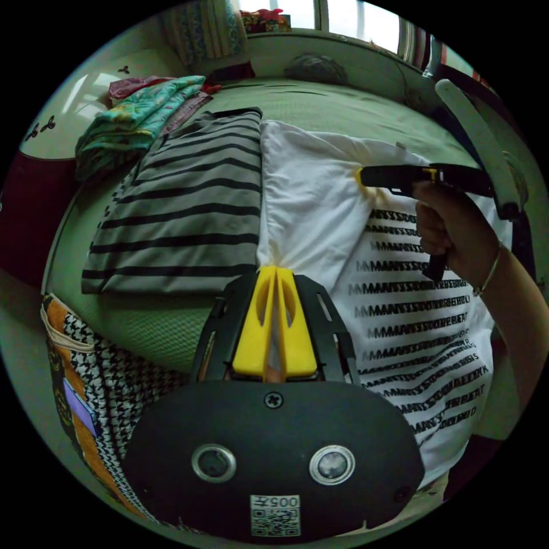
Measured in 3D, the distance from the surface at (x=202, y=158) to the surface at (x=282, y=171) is 12.8 centimetres.
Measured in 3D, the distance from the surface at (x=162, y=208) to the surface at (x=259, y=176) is 14.8 centimetres.
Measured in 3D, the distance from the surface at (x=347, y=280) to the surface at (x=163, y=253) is 23.7 centimetres.
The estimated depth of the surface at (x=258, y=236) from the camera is 19.1 centimetres.
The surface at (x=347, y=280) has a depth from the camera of 19.0 centimetres.
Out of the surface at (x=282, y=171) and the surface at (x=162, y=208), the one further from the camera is the surface at (x=282, y=171).
